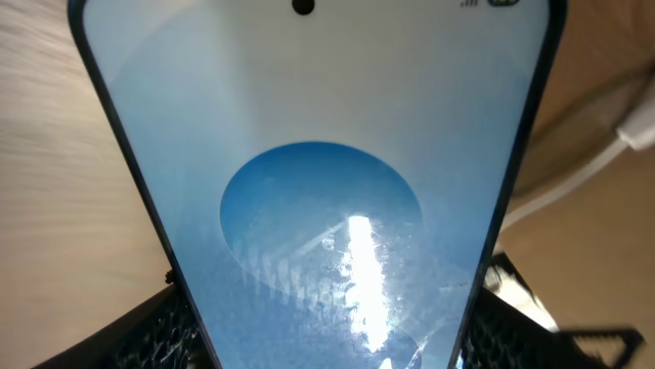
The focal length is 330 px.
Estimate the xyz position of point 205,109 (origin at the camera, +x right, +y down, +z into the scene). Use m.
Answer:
(-0.026, -0.016, 0.069)

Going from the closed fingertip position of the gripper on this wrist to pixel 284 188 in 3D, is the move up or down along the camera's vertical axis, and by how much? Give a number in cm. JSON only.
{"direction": "up", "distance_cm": 3.3}

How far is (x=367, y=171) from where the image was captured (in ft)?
0.241

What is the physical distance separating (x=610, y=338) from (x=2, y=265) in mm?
498

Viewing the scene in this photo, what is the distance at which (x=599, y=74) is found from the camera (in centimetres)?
22.5

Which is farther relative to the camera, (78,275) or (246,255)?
(78,275)

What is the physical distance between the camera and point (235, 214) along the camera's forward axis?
3.14 inches

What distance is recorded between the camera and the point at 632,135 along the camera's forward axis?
1.183 feet

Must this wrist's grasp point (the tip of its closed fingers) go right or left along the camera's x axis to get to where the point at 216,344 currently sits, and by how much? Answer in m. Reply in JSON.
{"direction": "left", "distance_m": 0.033}

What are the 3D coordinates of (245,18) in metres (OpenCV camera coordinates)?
(-0.015, -0.030, 0.060)

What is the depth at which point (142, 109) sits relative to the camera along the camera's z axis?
0.068 meters

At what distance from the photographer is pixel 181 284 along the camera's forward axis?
0.292 feet

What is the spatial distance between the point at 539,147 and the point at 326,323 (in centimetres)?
29.2

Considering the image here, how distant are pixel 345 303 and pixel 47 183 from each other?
0.116 metres

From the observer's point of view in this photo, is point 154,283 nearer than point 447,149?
No

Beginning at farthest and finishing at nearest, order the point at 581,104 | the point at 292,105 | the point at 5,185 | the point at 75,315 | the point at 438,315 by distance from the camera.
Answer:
the point at 581,104
the point at 75,315
the point at 5,185
the point at 438,315
the point at 292,105

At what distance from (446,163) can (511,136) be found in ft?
0.044

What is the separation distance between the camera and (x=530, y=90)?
63 millimetres

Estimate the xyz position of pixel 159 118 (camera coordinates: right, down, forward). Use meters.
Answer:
(-0.036, -0.014, 0.069)

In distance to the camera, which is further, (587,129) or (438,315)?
(587,129)

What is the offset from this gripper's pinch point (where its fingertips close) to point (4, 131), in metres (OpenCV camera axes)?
(-0.096, -0.050, 0.003)

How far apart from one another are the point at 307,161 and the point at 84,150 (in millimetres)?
90

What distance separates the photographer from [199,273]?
0.087 meters

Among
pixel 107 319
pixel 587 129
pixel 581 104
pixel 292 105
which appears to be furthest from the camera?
pixel 587 129

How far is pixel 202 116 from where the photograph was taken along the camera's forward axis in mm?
70

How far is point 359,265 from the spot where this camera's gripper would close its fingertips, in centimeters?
1.9
